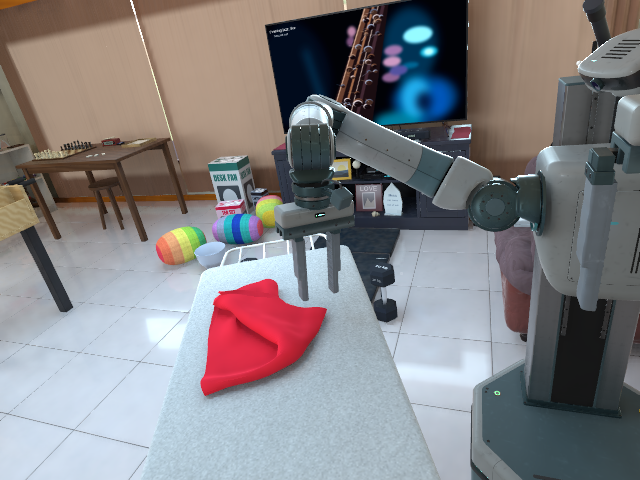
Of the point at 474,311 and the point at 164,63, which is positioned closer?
the point at 474,311

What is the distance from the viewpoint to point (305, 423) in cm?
58.4

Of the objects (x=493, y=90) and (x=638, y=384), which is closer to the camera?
(x=638, y=384)

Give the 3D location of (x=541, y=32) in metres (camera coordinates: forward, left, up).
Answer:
(2.747, -1.463, 1.370)

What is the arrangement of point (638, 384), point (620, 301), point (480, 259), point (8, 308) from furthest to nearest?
1. point (8, 308)
2. point (480, 259)
3. point (638, 384)
4. point (620, 301)

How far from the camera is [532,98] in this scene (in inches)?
115.53

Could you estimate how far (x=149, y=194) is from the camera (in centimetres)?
447.6

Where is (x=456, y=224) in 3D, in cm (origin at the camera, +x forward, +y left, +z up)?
(294.3, -96.6, 11.0)

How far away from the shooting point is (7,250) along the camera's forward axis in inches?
153.72

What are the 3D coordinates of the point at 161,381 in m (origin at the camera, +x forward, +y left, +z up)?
(1.996, 0.761, -0.679)

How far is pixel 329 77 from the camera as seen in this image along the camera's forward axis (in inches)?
115.87

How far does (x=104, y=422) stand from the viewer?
1813 mm

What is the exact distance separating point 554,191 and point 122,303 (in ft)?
8.63

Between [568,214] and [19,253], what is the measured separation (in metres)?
4.39

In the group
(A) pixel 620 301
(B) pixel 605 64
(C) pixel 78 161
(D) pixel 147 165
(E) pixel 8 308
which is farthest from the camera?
(D) pixel 147 165

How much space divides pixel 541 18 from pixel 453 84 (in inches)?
28.33

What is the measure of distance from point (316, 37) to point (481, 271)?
1.89m

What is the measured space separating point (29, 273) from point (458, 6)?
3.69 meters

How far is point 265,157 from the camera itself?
12.815ft

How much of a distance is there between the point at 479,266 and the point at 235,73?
8.459 feet

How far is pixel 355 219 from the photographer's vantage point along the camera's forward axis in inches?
125.25

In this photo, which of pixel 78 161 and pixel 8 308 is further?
pixel 78 161

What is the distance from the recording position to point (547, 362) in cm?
120.1
